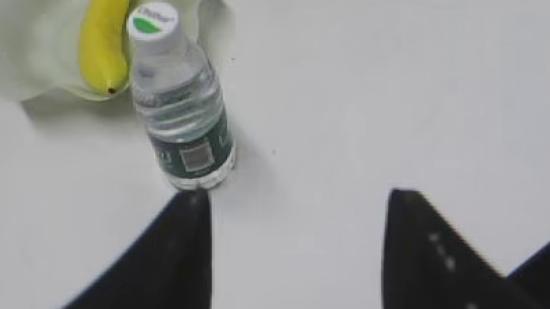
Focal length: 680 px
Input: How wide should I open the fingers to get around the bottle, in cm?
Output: Approx. 5.4 centimetres
